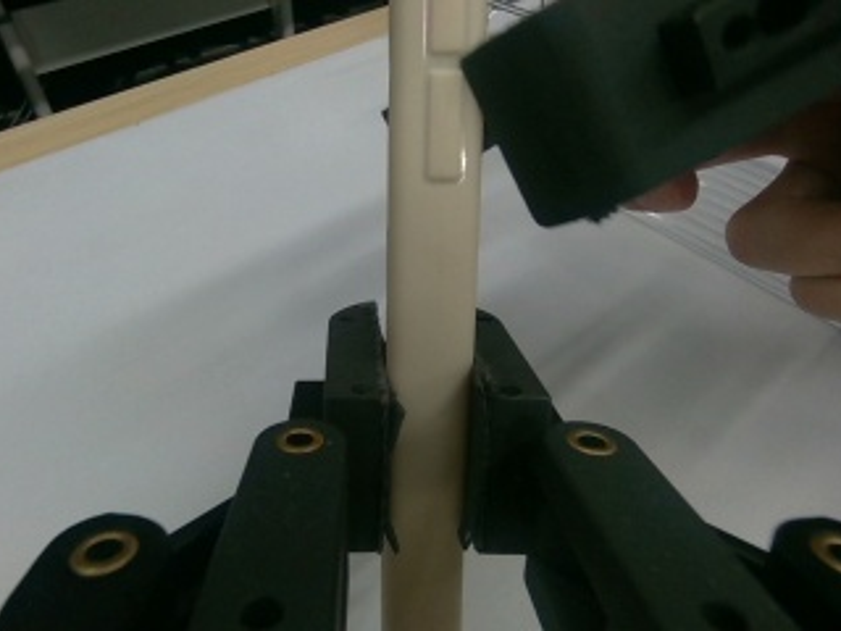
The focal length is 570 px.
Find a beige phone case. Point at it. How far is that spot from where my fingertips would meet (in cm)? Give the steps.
Where the fingertips would meet: pixel (408, 353), depth ≈ 11.4 cm
Beige phone case: pixel (434, 264), depth ≈ 7.9 cm
Forward = object depth - fingertip depth = 7.9 - 11.4 = -3.5 cm
Right of the fingertips ≈ 0.1 cm
Down from the fingertips ≈ -1.5 cm
Total distance = √(forward² + right² + down²) = √((-3.5)² + 0.1² + (-1.5)²) = 3.8 cm
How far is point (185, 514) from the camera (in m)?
0.183
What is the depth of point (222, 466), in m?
0.195
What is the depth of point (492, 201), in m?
0.292
